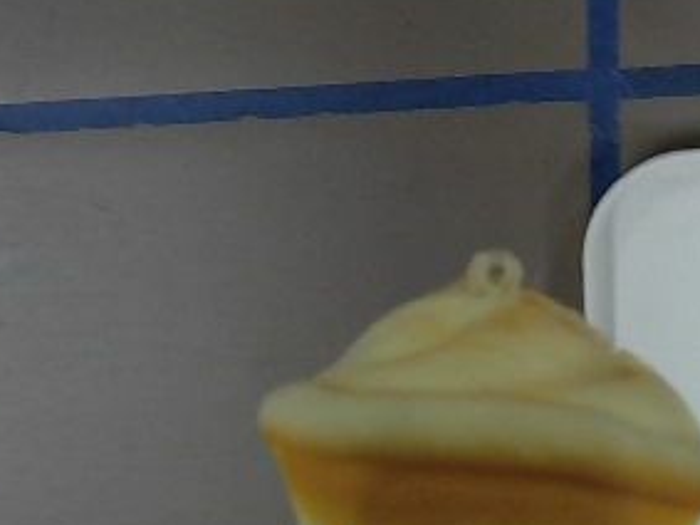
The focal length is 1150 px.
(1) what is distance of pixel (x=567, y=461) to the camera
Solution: 13.2cm
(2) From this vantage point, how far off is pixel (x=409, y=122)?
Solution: 37.8cm
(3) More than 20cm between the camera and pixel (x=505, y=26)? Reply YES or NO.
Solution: YES
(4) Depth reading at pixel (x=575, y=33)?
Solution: 36.3cm
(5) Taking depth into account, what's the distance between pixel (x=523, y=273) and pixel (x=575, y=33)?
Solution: 8.2cm
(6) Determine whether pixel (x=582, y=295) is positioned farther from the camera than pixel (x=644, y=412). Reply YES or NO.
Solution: YES
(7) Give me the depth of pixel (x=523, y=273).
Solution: 39.1cm
